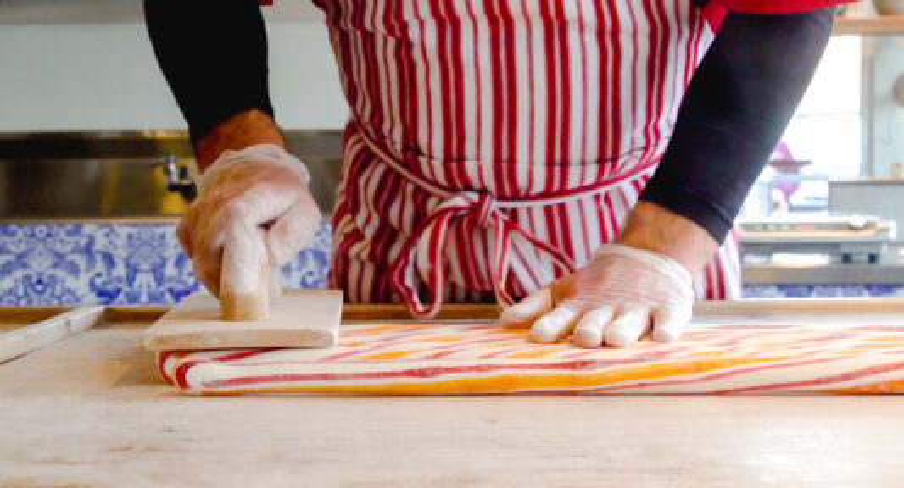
Which one is closer to the lens, the wooden block tool located at (262, 332) or the spot at pixel (51, 331), in this image?
the wooden block tool located at (262, 332)
what depth is the white latex glove located at (611, 300) at
1.269 metres
What's the distance from my viewpoint to the black sleeve located at (736, 114)?
1.385 metres
Tell me if the spot at pixel (390, 378) is beyond 2 metres from the camera. Reply YES or NO.
NO
